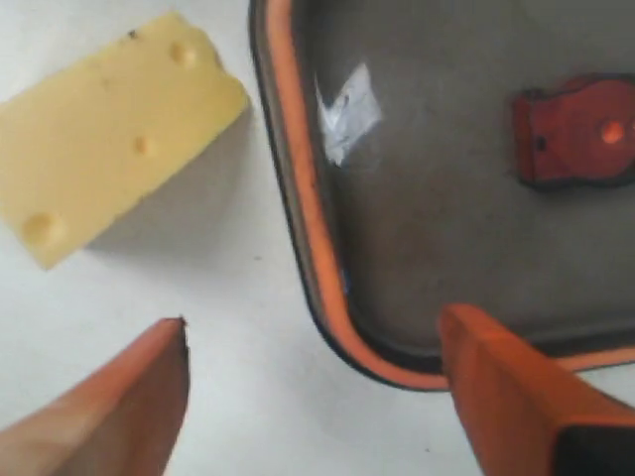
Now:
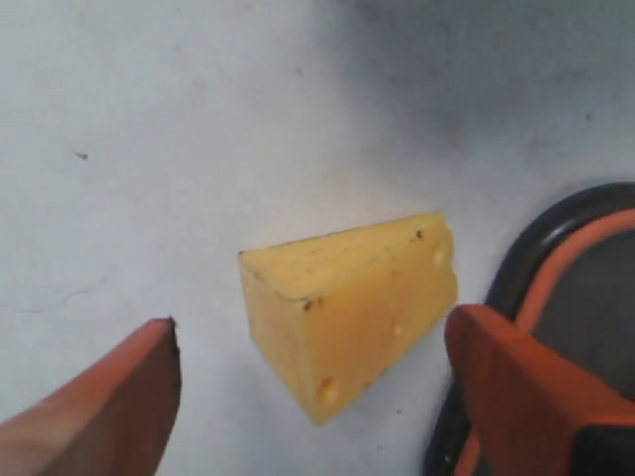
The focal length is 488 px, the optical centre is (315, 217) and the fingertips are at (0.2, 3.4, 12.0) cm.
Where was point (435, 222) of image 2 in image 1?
[158, 19]
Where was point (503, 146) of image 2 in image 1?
out of view
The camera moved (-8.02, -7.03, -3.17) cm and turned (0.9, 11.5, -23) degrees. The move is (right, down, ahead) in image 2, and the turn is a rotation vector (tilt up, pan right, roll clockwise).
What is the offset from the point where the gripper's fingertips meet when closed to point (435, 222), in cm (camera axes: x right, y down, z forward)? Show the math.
Match in image 1: (158, 19)
Lens distortion: small
Without the rotation = (158, 19) rotated by (-0.9, -11.5, 23) degrees = (144, -54)
Shift in x = 144 - 435 = -291 px
Pixels from centre = 144 - 315 = -171 px
Depth = (focal length * move right - pixels from centre * move ahead) / shift = (488 * (-8.02) - (-171) * (-3.17)) / (-291) = (-3913.76 - 542.07) / (-291) = -4455.83 / (-291) = 15.3 cm
Right of the camera = (x - centre x) * depth / focal length = (435 - 315) * 15.3 / 488 = 3.8 cm
Down from the camera = (y - centre y) * depth / focal length = (222 - 217) * 15.3 / 488 = 0.2 cm
Offset = (right, down, depth) - fingertips = (3.8, 0.2, 15.3) - (0.2, 3.4, 12.0) = (3.6, -3.2, 3.3) cm
Would the fingertips close on that exact spot? no
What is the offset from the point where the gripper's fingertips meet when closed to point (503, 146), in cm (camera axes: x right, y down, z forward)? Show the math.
Match in image 1: out of view, so can't triangulate
Estimated depth ≈ 15.9 cm
Right of the camera = (x - centre x) * depth / focal length = (503 - 315) * 15.9 / 488 = 6.1 cm
Down from the camera = (y - centre y) * depth / focal length = (146 - 217) * 15.9 / 488 = -2.3 cm
Offset = (right, down, depth) - fingertips = (6.1, -2.3, 15.9) - (0.2, 3.4, 12.0) = (5.9, -5.7, 3.9) cm
Would the fingertips close on that exact spot? no
